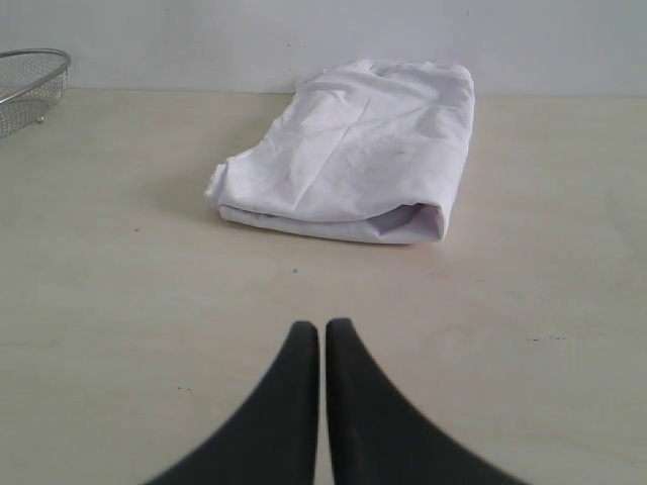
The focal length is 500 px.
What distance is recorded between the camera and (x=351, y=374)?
89 mm

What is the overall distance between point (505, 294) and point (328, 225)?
15.0 cm

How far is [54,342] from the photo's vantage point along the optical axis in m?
0.365

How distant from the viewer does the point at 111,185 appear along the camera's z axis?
1.784 feet

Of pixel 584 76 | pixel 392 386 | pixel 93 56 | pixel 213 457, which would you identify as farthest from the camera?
pixel 93 56

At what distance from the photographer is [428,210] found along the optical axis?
405mm

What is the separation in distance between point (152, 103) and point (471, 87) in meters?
0.448

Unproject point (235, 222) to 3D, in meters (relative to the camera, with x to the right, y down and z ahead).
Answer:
(-0.081, 0.001, 0.464)

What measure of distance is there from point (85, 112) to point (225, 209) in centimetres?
39.5

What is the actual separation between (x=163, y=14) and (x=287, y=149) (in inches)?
13.16

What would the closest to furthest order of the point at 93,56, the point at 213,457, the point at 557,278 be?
the point at 213,457 → the point at 557,278 → the point at 93,56

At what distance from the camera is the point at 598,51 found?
567 millimetres

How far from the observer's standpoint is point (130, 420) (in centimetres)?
30.7

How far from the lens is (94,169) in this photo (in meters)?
0.578

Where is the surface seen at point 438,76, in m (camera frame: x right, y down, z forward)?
(0.136, -0.170, 0.586)

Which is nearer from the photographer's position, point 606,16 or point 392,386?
point 392,386

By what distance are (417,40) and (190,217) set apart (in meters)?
0.352

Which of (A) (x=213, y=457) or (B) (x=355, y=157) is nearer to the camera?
(A) (x=213, y=457)

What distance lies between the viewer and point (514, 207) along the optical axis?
443 mm

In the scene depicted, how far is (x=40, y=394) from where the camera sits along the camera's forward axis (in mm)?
329

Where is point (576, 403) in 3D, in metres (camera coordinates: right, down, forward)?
(0.147, 0.105, 0.289)

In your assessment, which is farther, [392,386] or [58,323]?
[58,323]

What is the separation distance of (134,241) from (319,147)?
7.70 inches
